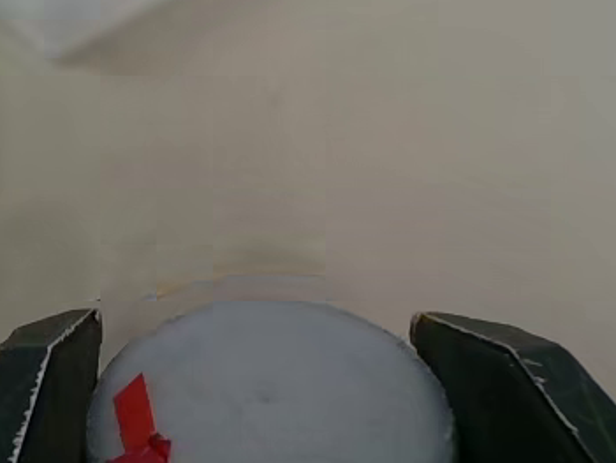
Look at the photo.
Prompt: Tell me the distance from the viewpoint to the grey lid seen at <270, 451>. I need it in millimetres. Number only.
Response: 77

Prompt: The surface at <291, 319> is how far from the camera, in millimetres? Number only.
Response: 96

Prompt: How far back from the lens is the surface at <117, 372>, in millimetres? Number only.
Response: 86

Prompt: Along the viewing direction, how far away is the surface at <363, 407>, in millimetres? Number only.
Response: 84

